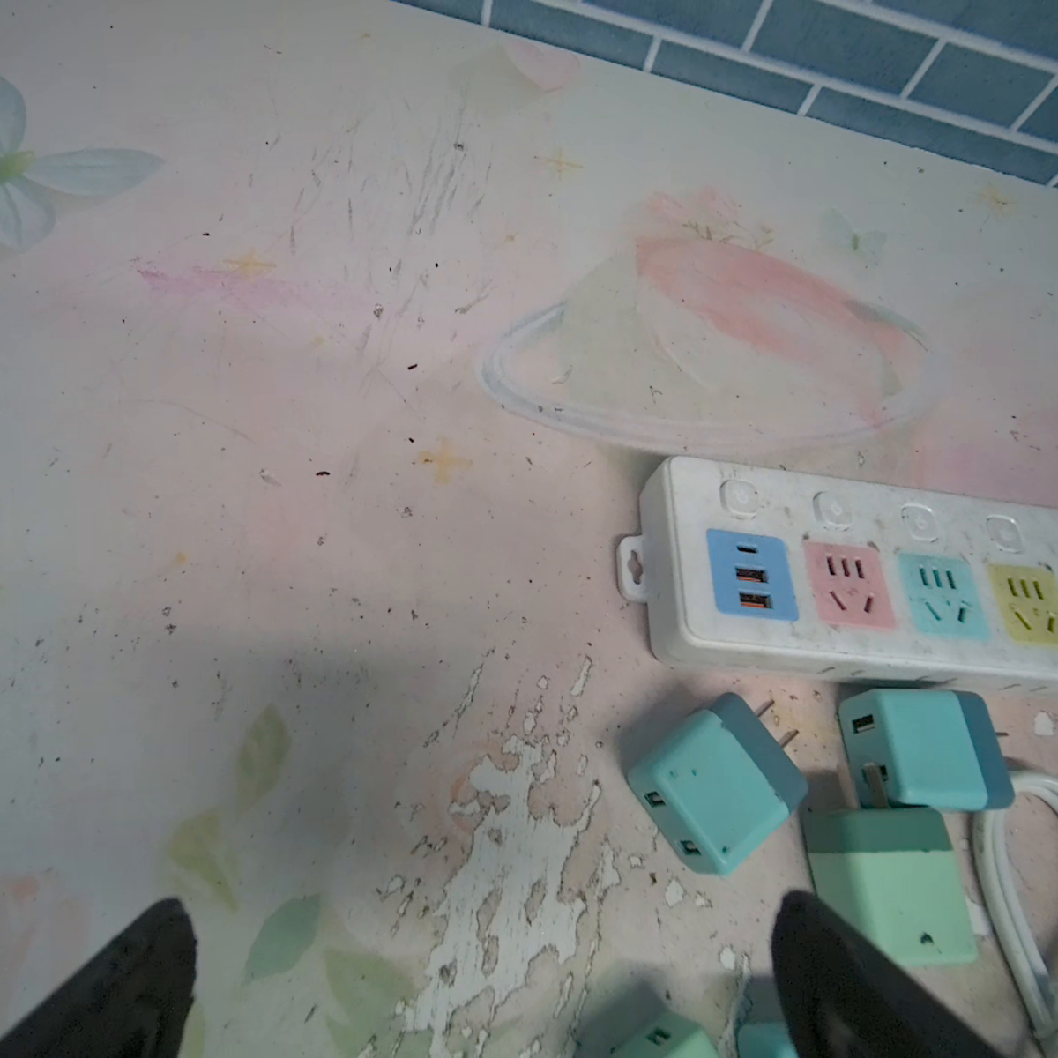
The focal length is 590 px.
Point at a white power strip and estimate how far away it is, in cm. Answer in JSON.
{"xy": [810, 575], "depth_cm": 23.7}
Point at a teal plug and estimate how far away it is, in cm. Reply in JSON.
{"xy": [916, 733], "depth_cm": 22.1}
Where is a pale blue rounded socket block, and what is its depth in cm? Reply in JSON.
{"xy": [716, 784], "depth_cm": 20.2}
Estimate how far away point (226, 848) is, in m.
0.198
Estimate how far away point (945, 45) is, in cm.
42.2
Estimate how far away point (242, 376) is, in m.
0.272
